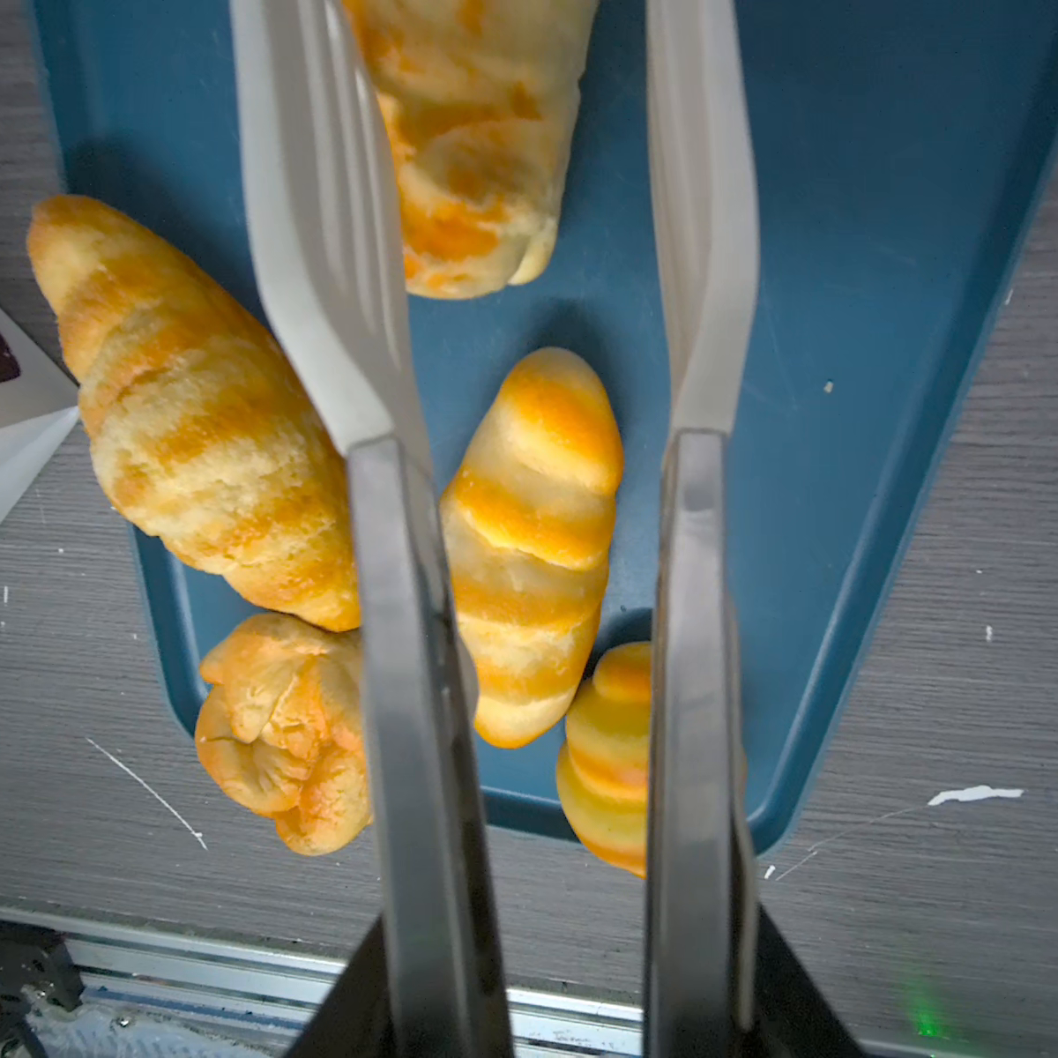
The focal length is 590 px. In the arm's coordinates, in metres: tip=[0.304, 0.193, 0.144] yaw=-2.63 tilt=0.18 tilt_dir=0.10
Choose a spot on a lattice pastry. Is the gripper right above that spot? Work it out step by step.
Lattice pastry: pixel (478, 145)
Where the gripper would land: (627, 545)
Error right in the picture ≈ -0.031 m
Error up in the picture ≈ 0.106 m
Picture right, in the arm's axes = (cos(yaw), sin(yaw)) = (cos(-2.63), sin(-2.63)) = (-0.872, -0.490)
Picture up, in the arm's axes = (-sin(yaw), cos(yaw)) = (0.490, -0.872)
Move = error right × picture right + error up × picture up = -0.031 × (-0.872, -0.490) + 0.106 × (0.490, -0.872) = (0.079, -0.077) m
Target = tip + move = (0.304, 0.193) + (0.079, -0.077) = (0.383, 0.116) m
Length of the move = √(0.079² + (-0.077)²) = 0.110 m
Lined up (within 0.02 m)? 0.110 ≥ 0.02, so no
